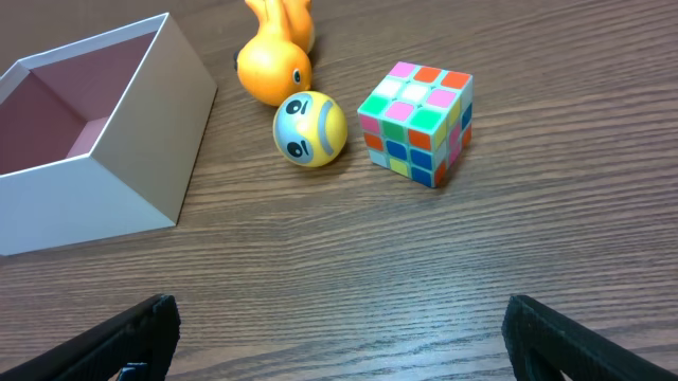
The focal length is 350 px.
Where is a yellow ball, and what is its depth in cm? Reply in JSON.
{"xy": [309, 122], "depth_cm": 24.2}
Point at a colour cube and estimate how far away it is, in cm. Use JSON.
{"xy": [415, 112], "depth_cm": 21.2}
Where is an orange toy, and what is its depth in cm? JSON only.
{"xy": [271, 59], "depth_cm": 30.2}
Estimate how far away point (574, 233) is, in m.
0.198
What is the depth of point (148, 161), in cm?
27.1
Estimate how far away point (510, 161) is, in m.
0.237
